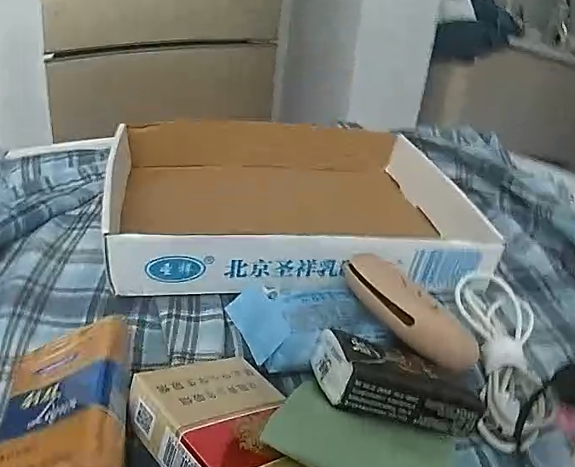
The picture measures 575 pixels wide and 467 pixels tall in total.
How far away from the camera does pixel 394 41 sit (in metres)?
1.37

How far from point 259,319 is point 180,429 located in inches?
3.01

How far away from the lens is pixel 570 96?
1.65 meters

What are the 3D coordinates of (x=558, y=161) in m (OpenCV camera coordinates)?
(1.126, -0.356, 1.994)

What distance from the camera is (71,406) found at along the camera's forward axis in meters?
0.17

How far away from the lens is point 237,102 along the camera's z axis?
48.41 inches

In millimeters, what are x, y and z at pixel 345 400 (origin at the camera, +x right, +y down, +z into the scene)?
(22, 61, 185)

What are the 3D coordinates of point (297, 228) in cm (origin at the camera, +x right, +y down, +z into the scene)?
(0.7, -0.3, 36.6)

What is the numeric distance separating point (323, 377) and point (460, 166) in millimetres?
326

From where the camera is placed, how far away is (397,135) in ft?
1.51

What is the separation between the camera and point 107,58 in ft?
3.46

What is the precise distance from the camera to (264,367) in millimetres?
239

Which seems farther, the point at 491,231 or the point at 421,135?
the point at 421,135

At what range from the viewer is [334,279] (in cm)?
29.0

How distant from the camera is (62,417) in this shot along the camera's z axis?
16.8 centimetres

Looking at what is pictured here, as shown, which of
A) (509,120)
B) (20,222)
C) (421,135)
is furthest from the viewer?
(509,120)

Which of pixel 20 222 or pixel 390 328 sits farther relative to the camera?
pixel 20 222

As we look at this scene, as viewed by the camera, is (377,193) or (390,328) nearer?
(390,328)

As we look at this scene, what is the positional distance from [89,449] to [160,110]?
1.10 meters

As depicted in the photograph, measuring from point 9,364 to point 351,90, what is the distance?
4.319 feet

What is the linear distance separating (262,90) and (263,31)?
0.15 m

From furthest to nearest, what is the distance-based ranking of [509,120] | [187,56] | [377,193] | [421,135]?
[509,120] > [187,56] > [421,135] > [377,193]

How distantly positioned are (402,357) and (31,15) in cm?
156.4
